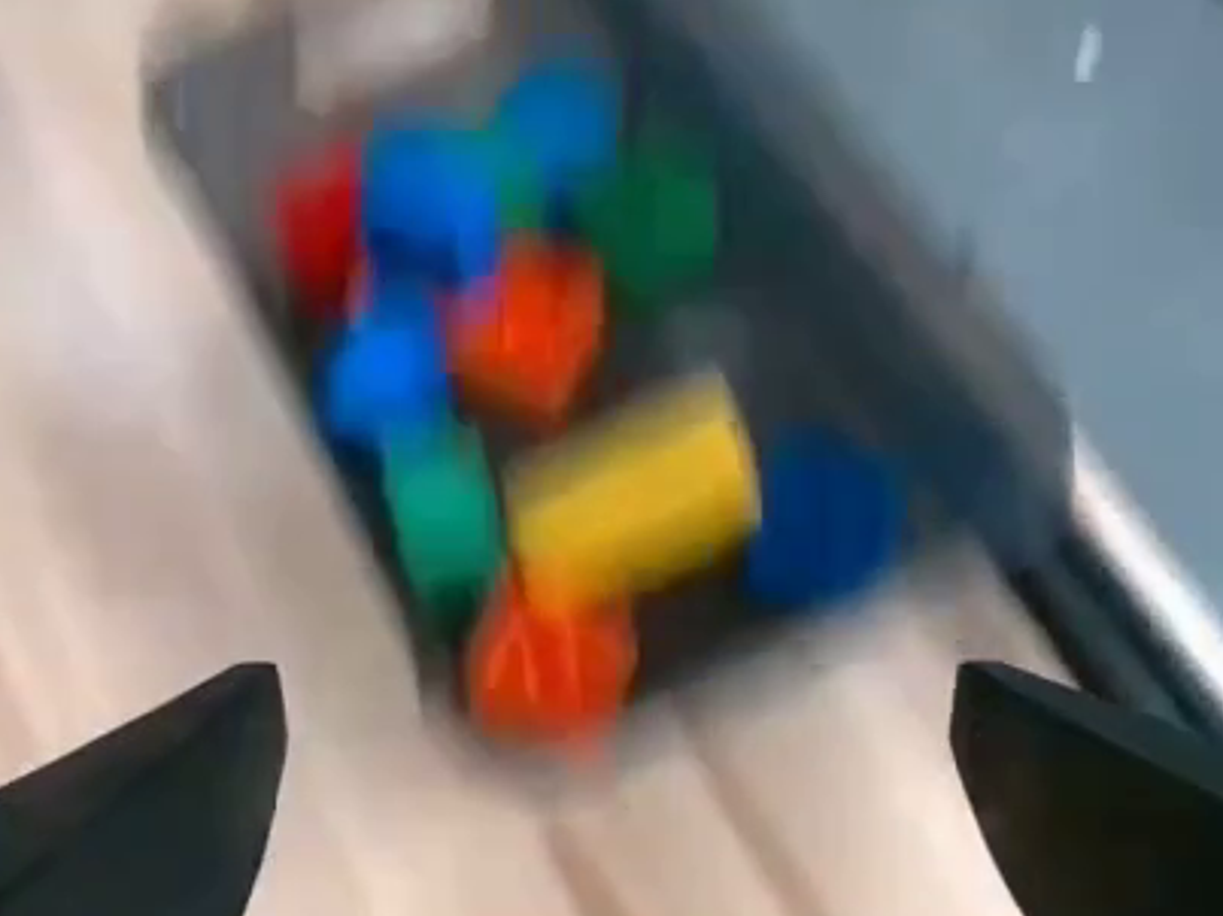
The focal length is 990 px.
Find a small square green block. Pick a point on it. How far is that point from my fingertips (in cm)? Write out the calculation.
Where the fingertips would meet: at (635, 699), depth ≈ 10.9 cm
Small square green block: at (441, 495), depth ≈ 23.6 cm
Forward = object depth - fingertip depth = 23.6 - 10.9 = 12.7 cm
Right of the fingertips ≈ -3.4 cm
Down from the fingertips ≈ -2.7 cm
Distance = √(forward² + right² + down²) = √(12.7² + (-3.4)² + (-2.7)²) = 13.4 cm
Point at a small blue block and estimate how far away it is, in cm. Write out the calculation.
Position in the image: (826, 541)
Edges: (764, 513), (902, 533)
Span in the image = √((902 - 764)² + (533 - 513)²) = 139 px
Physical span ≈ 3.3 cm
Depth = focal length · physical span / span in the image = 990 · 3.3 / 139 = 23.5 cm
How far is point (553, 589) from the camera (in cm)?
24.0
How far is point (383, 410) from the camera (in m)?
0.25
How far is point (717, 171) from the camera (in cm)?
27.6
